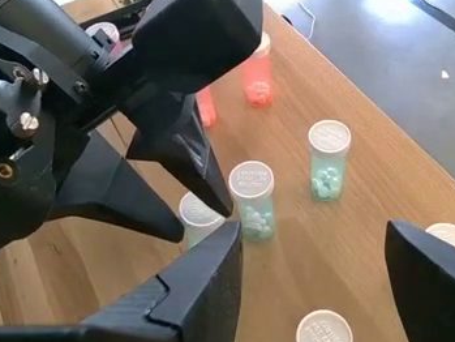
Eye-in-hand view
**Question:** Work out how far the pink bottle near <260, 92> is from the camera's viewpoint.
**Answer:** 35.6 centimetres

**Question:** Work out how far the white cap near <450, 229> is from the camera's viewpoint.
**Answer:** 22.6 centimetres

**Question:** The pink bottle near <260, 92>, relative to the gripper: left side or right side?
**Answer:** left

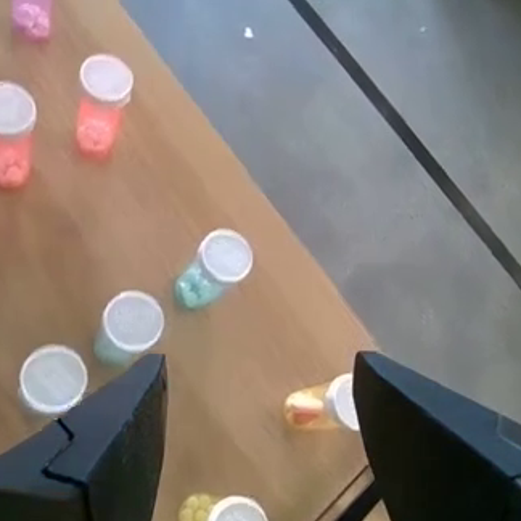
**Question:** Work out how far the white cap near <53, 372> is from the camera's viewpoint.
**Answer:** 20.9 centimetres

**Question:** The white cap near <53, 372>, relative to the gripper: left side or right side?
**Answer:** left

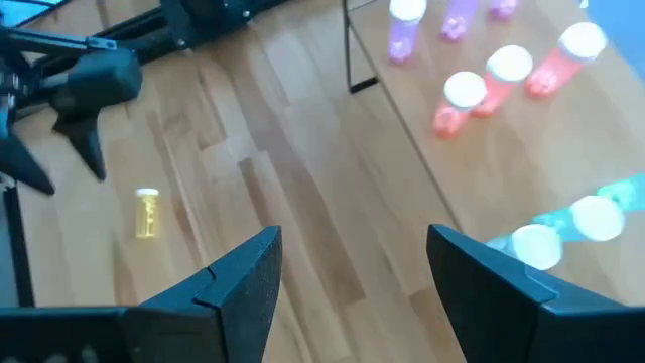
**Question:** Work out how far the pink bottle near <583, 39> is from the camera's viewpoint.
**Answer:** 22.6 centimetres

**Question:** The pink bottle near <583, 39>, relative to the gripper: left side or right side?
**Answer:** right

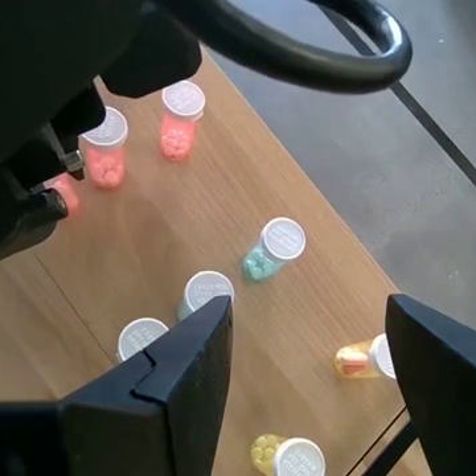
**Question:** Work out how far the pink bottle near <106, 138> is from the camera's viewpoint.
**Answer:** 24.1 centimetres

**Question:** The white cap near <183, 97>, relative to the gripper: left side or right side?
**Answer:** left

